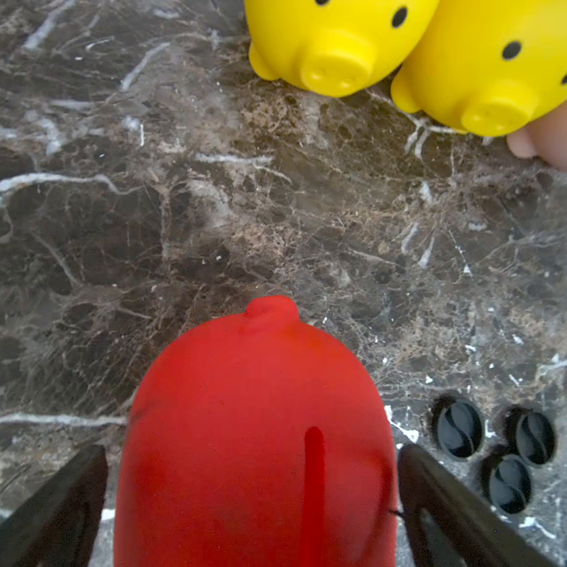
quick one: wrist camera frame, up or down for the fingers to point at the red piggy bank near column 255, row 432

Up

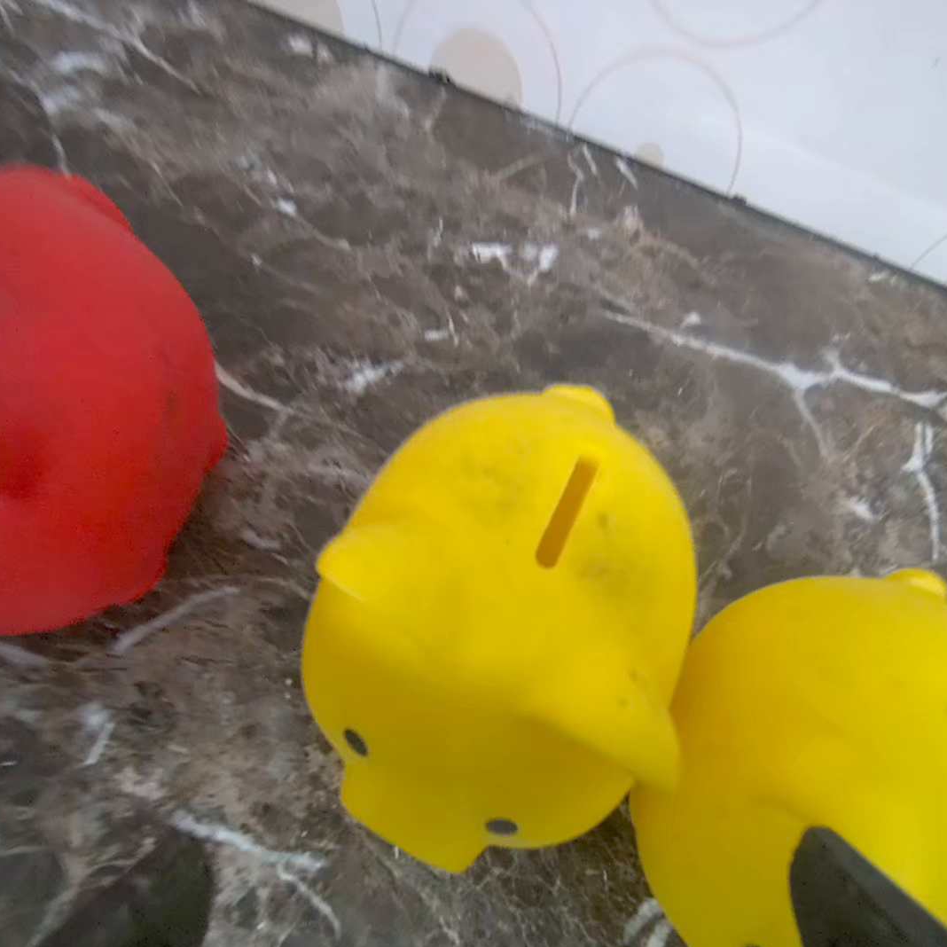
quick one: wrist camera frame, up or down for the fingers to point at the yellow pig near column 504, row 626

Up

